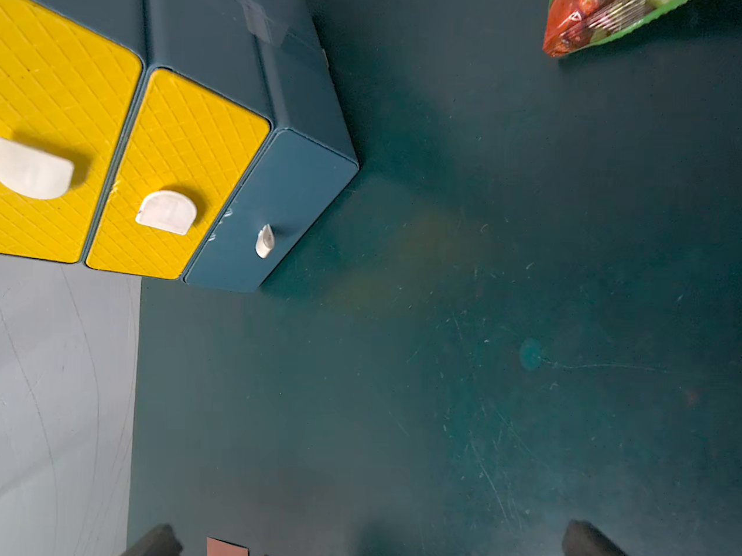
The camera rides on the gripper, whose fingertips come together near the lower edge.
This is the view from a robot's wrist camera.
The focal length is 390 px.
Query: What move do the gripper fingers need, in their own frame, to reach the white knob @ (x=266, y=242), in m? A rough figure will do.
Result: 0.08 meters to the left; 0.00 meters up; 0.25 meters forward.
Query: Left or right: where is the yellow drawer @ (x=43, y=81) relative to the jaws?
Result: Left.
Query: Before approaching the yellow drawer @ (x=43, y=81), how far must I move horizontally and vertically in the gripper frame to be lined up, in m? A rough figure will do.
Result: 0.15 meters to the left; 0.10 meters up.
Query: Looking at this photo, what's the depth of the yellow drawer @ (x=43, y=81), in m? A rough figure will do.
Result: About 0.19 meters.
